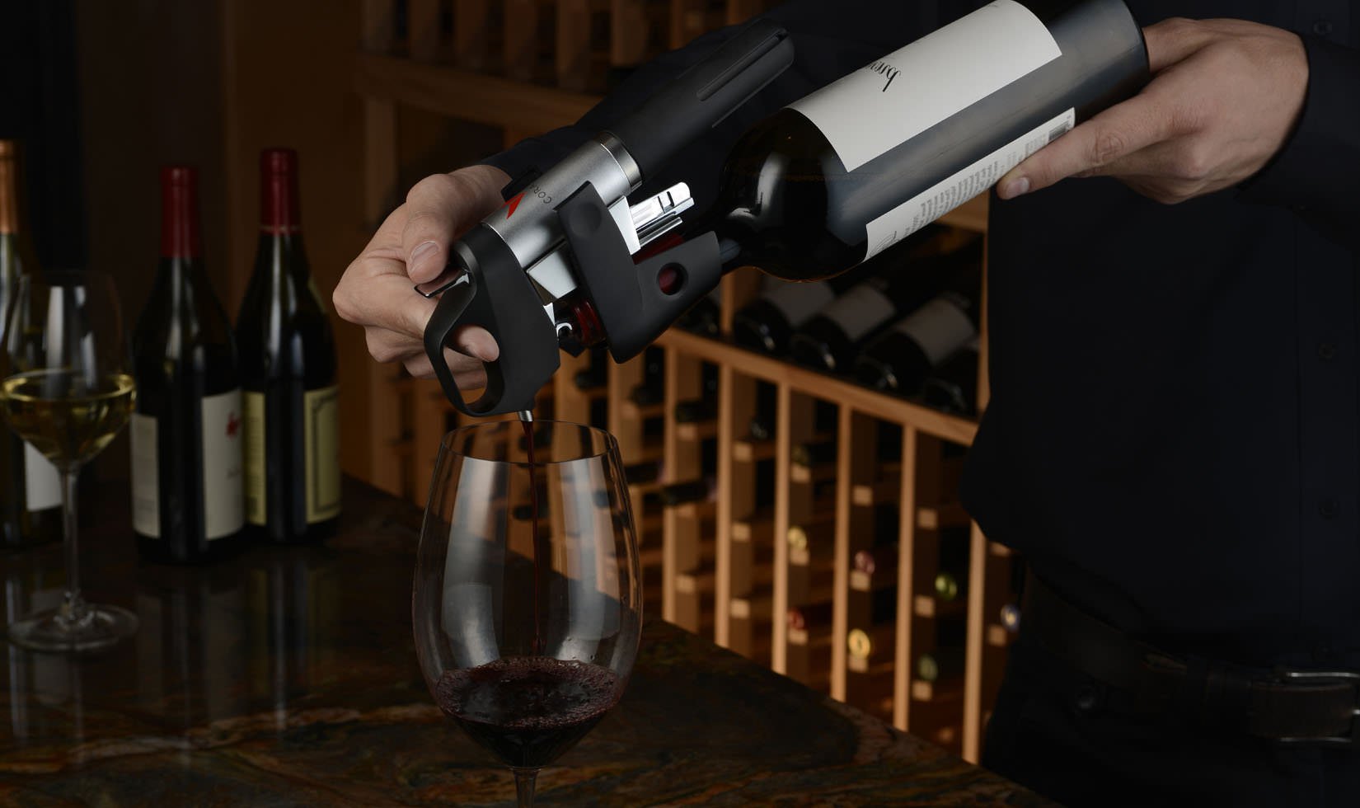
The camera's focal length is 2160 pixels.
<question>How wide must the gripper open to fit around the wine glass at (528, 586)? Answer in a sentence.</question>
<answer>The breadth of the wine glass at (528, 586) is about 11 cm.</answer>
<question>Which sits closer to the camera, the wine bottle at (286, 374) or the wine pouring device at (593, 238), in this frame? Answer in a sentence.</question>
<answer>Measured from the camera, the closer of the wine bottle at (286, 374) and the wine pouring device at (593, 238) is the wine pouring device.</answer>
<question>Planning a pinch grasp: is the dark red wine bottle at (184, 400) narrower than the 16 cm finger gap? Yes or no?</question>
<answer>yes</answer>
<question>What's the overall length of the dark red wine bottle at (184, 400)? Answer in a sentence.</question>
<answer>The true length of the dark red wine bottle at (184, 400), not its pixel size, is 28 cm.</answer>
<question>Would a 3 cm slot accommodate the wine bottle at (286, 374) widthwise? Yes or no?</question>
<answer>no</answer>
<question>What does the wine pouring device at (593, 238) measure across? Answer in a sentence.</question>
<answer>The span of the wine pouring device at (593, 238) from edge to edge is 10 cm.</answer>
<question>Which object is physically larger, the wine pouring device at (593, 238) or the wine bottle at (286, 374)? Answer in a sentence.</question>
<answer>If the wine bottle at (286, 374) and the wine pouring device at (593, 238) were placed side by side, the bigger would be the wine bottle.</answer>
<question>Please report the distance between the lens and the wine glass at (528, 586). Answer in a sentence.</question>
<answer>The wine glass at (528, 586) appears at a camera distance of 101 cm.</answer>
